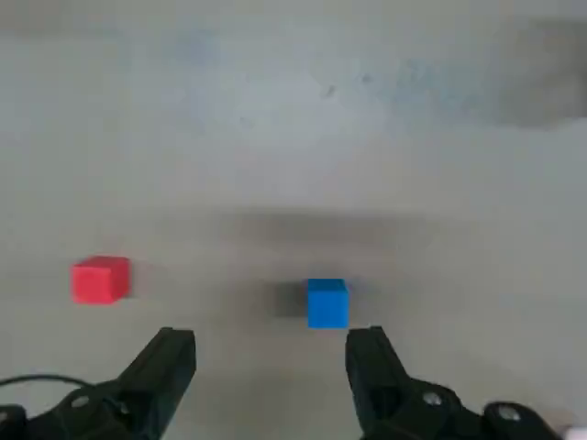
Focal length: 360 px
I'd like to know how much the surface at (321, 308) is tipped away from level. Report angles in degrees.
approximately 6 degrees
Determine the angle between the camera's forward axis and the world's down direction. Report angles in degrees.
approximately 9 degrees
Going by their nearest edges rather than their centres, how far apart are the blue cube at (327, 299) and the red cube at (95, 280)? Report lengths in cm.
approximately 17.0cm
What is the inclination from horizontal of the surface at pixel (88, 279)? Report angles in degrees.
approximately 1 degree
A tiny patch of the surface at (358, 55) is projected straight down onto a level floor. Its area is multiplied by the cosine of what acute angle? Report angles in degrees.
approximately 0 degrees
